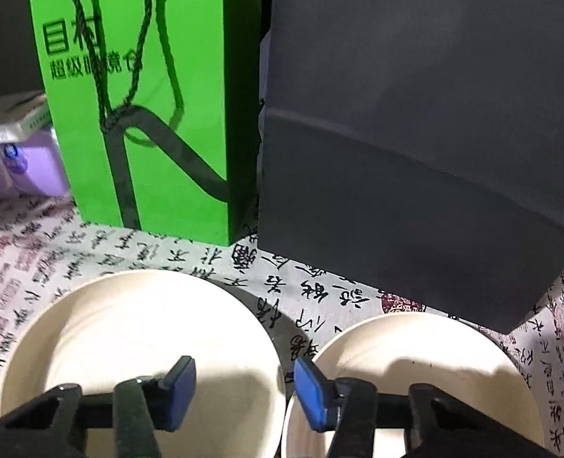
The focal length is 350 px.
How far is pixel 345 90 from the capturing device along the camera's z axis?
212 millimetres

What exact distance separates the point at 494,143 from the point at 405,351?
166 millimetres

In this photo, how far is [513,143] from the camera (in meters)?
0.184

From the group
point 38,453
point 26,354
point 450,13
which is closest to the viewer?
point 38,453

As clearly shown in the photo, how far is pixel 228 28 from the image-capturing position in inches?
8.14

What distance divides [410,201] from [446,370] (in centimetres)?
13.5

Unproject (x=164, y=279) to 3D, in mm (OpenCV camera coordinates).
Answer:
(-90, 38, 258)

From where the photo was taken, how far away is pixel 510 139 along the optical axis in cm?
18.4

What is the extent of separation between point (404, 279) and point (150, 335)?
0.688 feet

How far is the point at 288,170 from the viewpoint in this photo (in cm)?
26.3

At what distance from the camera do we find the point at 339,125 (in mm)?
228

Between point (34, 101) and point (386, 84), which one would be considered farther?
point (34, 101)

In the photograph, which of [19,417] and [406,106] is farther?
[406,106]

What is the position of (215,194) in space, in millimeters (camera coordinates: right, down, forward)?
(-55, -29, 289)

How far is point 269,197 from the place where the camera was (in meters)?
0.285

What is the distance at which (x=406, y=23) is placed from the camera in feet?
0.570

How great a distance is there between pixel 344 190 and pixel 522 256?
14.8 cm
